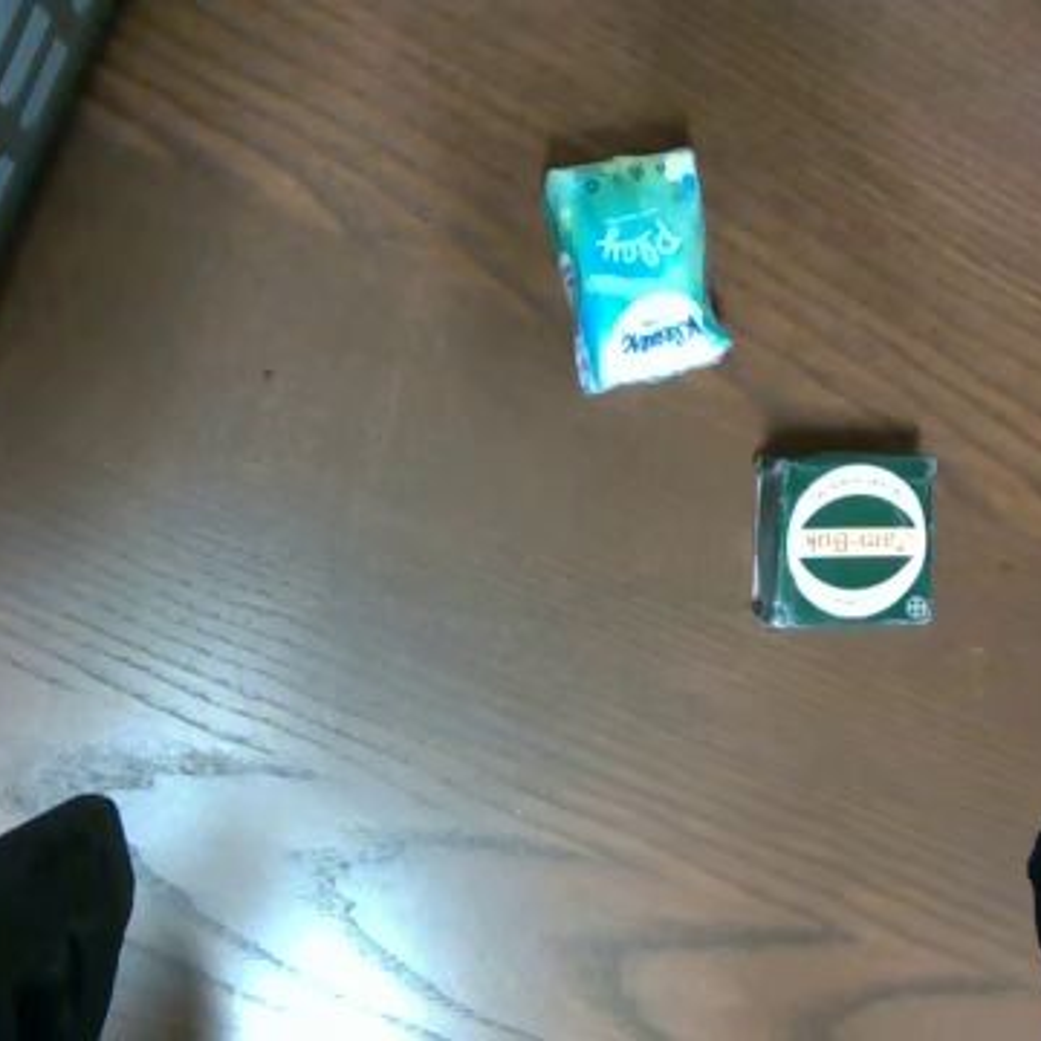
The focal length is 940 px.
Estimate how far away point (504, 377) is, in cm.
34.3
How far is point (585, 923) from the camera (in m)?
0.362
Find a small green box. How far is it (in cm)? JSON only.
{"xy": [845, 504], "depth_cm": 34.2}
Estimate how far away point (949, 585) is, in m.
0.380
